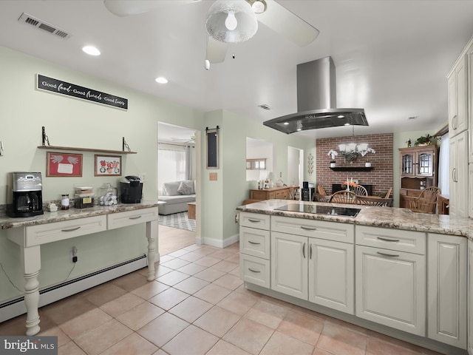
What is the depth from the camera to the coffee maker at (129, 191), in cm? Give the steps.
Edges: (131, 175), (131, 203)
True span parallel to the image plane ≈ 33.3 cm
Apparent span = 203 - 175 = 28 px
Focal length ≈ 240 px
Depth = focal length * true span / apparent span = 240 * 33.3 / 28 = 285.4 cm
